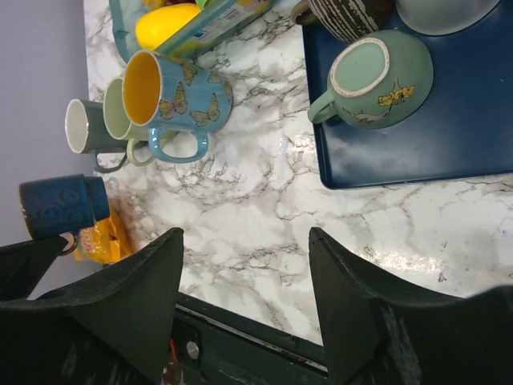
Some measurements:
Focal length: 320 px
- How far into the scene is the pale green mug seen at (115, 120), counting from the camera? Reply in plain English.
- Its depth is about 19in.
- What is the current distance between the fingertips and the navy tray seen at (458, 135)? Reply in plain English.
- 9in, roughly.
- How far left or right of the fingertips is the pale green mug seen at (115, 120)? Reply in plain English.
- I'd say 8in to the left.
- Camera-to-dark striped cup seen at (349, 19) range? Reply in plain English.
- Around 11in.
